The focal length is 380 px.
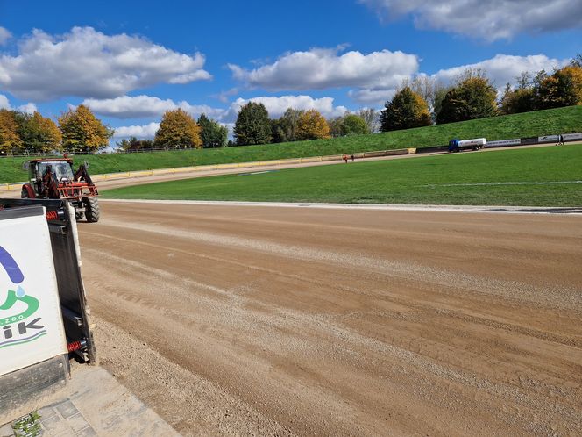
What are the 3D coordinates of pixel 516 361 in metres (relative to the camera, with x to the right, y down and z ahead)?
(2.18, 1.38, 3.65)

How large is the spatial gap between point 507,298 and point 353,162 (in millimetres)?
51943

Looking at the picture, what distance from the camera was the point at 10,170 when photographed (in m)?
53.8

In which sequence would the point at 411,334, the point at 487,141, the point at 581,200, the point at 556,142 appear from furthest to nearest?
the point at 487,141 > the point at 556,142 > the point at 581,200 > the point at 411,334

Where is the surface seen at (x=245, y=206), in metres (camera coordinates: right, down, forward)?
(-2.10, -0.55, 17.59)

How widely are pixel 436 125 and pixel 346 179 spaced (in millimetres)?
58636

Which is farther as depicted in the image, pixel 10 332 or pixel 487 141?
pixel 487 141

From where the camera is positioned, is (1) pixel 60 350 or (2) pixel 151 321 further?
(2) pixel 151 321

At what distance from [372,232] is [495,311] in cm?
497

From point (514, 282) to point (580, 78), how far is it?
9327cm

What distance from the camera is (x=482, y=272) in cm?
614

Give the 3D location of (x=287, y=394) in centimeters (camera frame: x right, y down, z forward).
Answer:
(-3, 159, 342)

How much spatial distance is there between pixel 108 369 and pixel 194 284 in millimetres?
2610

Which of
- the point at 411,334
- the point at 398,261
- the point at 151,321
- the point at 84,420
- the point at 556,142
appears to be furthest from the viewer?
the point at 556,142

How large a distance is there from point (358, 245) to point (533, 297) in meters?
3.88

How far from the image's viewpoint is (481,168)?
25766 millimetres

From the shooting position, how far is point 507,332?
13.8 ft

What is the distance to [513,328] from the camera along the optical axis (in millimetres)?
4266

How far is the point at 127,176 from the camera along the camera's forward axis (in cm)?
5812

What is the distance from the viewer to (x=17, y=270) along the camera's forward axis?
337cm

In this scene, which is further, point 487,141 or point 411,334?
point 487,141

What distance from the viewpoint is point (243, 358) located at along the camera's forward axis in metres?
4.08

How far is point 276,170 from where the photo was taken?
53.8m
